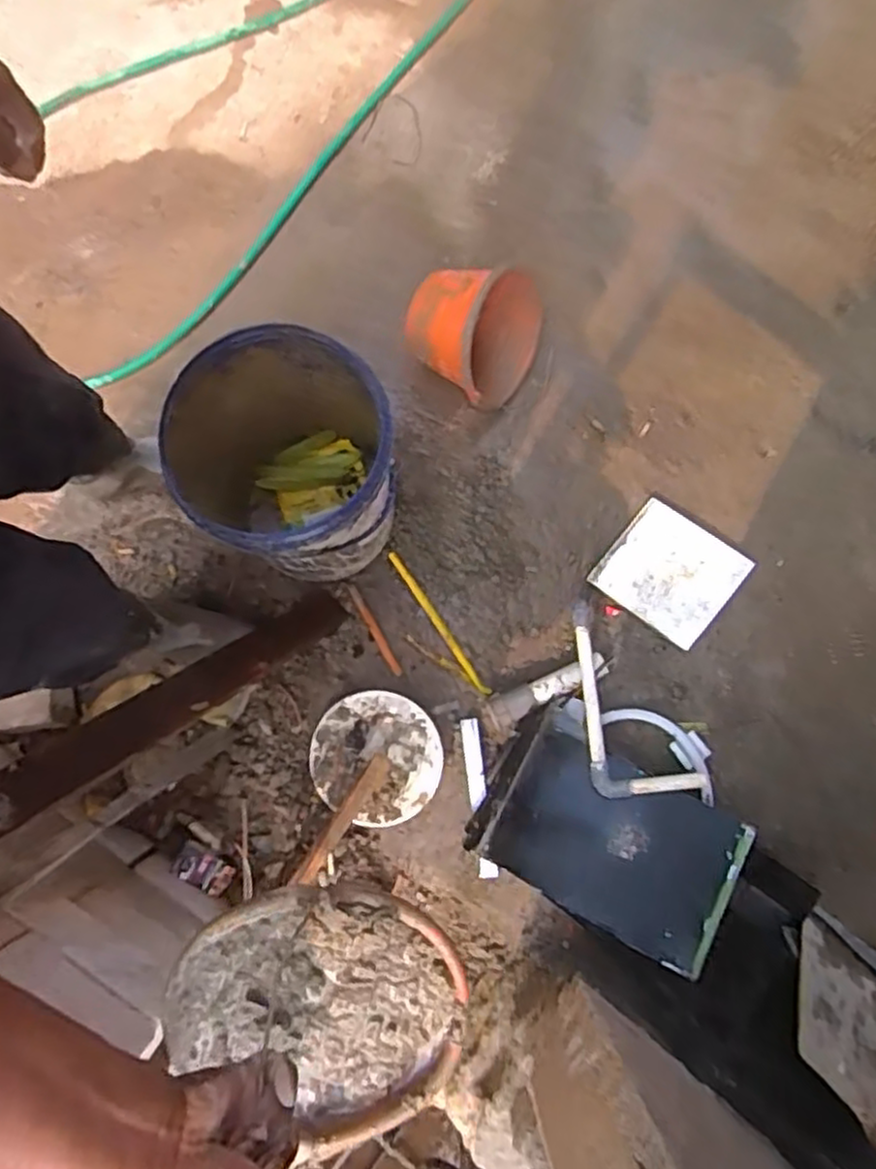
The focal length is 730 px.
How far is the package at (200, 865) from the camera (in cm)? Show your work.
Opposite edges: (178, 853), (231, 883)
Real span ≈ 10.5 cm
Apparent span = √((231 - 178)² + (883 - 853)²) = 61 px
Depth = focal length · real span / apparent span = 730 · 10.5 / 61 = 125.7 cm
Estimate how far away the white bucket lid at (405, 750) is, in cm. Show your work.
Opposite edges: (375, 689), (375, 829)
Real span ≈ 24.4 cm
Apparent span = 829 - 689 = 140 px
Depth = focal length · real span / apparent span = 730 · 24.4 / 140 = 127.2 cm
